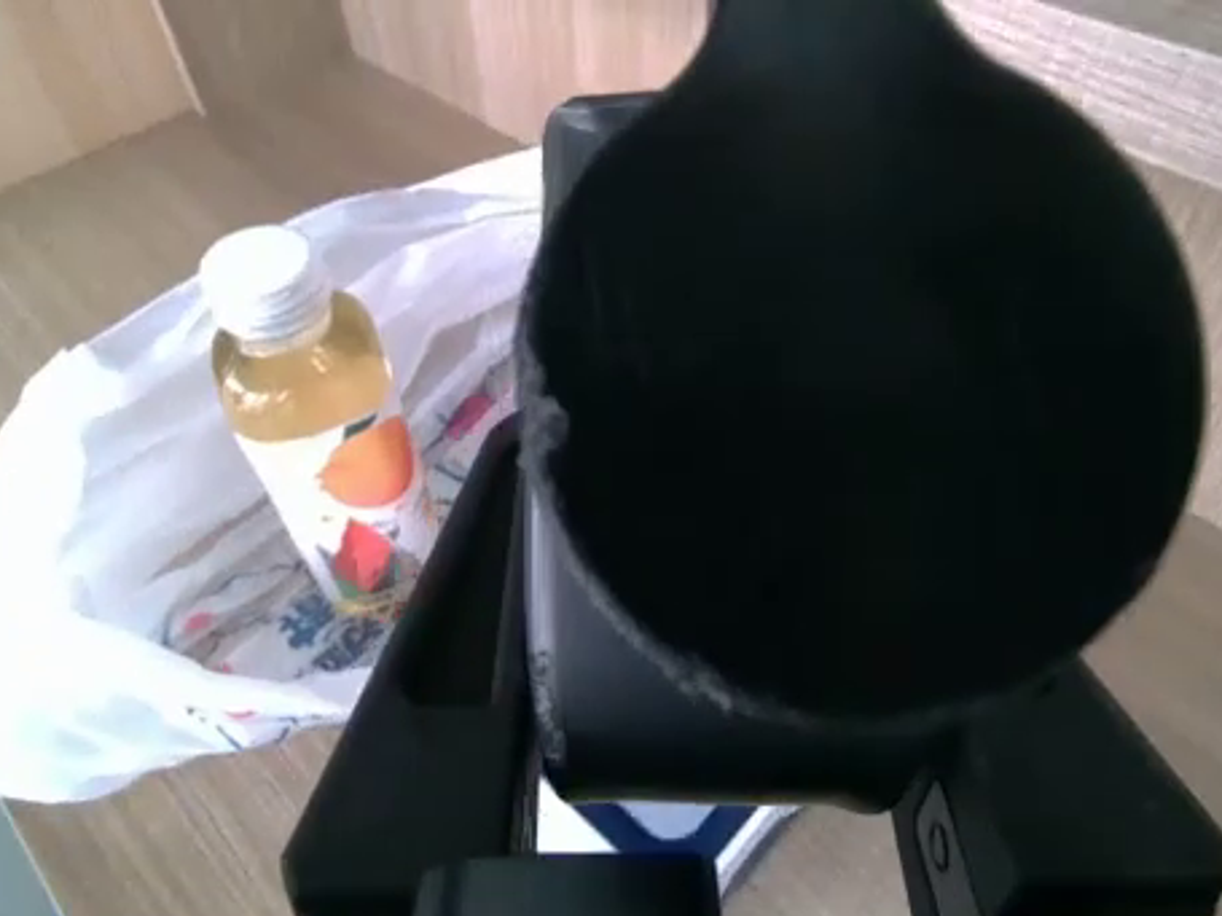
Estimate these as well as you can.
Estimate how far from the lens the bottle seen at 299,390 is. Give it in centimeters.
30.7 cm
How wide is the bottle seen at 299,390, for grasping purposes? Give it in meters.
0.058 m
